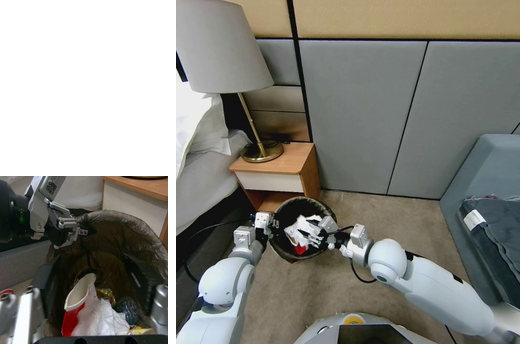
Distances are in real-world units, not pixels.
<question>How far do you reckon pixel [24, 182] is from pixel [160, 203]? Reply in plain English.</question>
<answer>Best guess: 22.5 in.</answer>
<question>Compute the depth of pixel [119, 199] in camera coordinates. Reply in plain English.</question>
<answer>Depth: 20.6 in.</answer>
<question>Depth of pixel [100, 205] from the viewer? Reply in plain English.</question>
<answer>That's 25.1 in.</answer>
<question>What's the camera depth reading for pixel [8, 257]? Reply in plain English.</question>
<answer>Its depth is about 23.9 in.</answer>
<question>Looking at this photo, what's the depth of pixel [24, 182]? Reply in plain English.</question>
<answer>Roughly 20.6 in.</answer>
